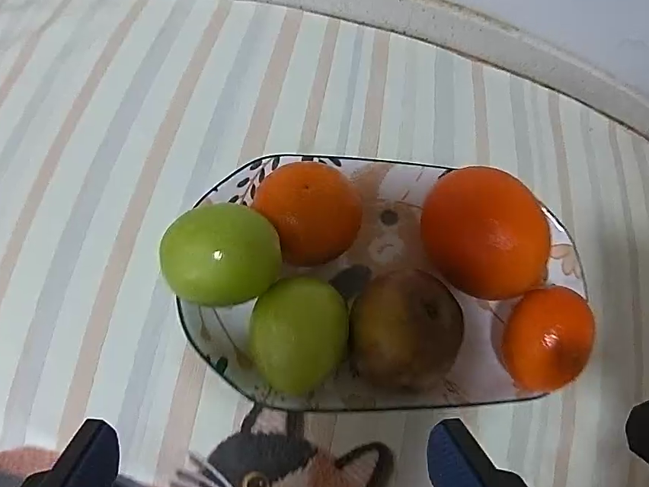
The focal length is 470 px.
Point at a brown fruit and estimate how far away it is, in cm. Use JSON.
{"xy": [406, 330], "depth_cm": 21.8}
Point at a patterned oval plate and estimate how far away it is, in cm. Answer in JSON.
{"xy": [568, 267], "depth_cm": 28.2}
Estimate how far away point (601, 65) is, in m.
0.328
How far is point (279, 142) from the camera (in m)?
0.318
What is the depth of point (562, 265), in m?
0.285
